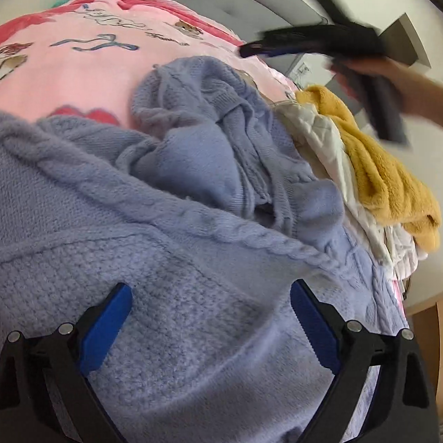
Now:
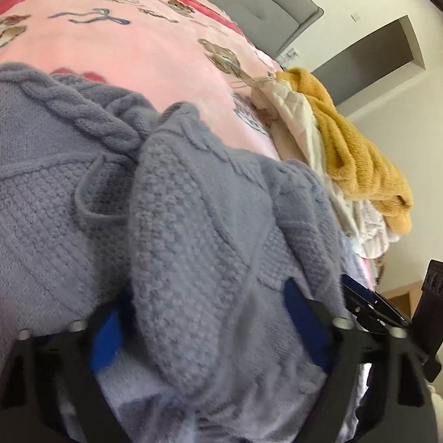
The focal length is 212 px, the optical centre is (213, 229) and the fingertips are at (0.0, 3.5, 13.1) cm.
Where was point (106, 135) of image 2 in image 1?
[119, 202]
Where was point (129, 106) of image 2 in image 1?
[146, 153]
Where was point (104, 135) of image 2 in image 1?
[117, 202]
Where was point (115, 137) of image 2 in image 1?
[132, 204]
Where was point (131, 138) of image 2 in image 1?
[153, 203]
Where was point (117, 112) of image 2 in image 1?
[132, 162]
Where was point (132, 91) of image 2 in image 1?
[147, 136]
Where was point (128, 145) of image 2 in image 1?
[150, 211]
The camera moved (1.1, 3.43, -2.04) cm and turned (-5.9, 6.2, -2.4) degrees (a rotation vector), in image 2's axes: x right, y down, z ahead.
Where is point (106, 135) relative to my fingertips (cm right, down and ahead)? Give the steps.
Match in image 1: (119, 202)
Lens distortion: too large to triangulate
Depth: about 11.4 cm
Right of the camera: about -6.9 cm
Down from the camera: about -6.1 cm
Offset = (right, down, depth) - fingertips = (-6.9, -6.1, 11.4) - (0.0, 3.5, 13.1) = (-6.9, -9.6, -1.7) cm
Between the fingers? no
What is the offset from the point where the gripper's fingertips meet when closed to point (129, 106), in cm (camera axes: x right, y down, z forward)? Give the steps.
Match in image 1: (146, 153)
Lens distortion: too large to triangulate
Depth: about 14.0 cm
Right of the camera: about -6.7 cm
Down from the camera: about -9.9 cm
Offset = (right, down, depth) - fingertips = (-6.7, -9.9, 14.0) - (0.0, 3.5, 13.1) = (-6.7, -13.4, 0.9) cm
Between the fingers? no
